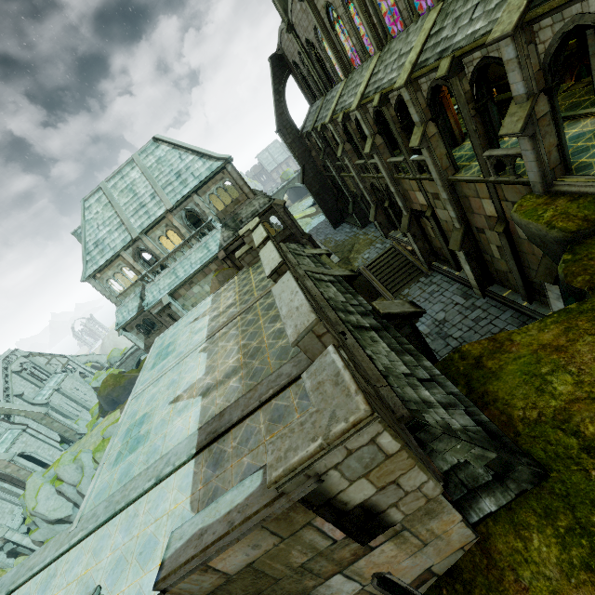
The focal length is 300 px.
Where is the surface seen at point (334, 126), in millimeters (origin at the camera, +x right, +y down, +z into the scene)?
(3121, -14497, 25281)

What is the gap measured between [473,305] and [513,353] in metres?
16.2

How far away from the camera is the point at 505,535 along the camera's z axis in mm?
4434

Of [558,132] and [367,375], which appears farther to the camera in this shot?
[558,132]

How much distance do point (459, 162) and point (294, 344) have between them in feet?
56.8

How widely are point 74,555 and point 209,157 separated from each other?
2919cm

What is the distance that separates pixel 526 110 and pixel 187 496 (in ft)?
49.1

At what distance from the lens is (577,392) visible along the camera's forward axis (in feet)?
16.1

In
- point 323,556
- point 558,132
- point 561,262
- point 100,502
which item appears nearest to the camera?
point 323,556

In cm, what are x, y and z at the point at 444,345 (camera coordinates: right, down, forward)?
(964, 313, 1947)

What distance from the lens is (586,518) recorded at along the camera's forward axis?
13.1ft

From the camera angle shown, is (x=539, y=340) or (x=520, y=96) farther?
(x=520, y=96)

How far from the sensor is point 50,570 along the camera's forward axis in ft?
25.4

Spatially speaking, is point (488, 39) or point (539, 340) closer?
point (539, 340)

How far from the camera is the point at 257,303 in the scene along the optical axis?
12.1 meters

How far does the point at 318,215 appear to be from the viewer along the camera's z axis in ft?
166

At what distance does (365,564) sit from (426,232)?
23495 mm

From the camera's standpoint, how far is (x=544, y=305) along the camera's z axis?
16750 mm

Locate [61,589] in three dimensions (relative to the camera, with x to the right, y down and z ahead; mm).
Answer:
(-5493, 6814, 6934)

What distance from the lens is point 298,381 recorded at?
721 centimetres

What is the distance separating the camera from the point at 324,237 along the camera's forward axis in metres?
41.2

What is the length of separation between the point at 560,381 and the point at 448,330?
16.0m

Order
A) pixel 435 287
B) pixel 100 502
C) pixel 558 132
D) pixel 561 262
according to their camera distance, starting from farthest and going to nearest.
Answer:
pixel 435 287 → pixel 558 132 → pixel 561 262 → pixel 100 502
